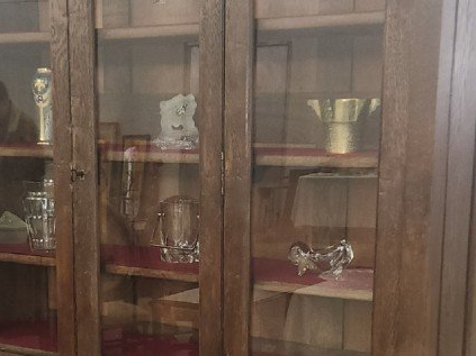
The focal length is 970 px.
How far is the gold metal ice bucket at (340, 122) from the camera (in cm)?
223.0
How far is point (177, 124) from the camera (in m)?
2.475
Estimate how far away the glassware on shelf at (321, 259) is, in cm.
233.2
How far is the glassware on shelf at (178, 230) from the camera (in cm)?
254.5
